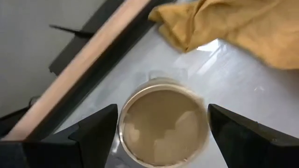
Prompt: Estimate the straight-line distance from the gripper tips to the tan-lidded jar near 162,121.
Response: ~1.2 centimetres

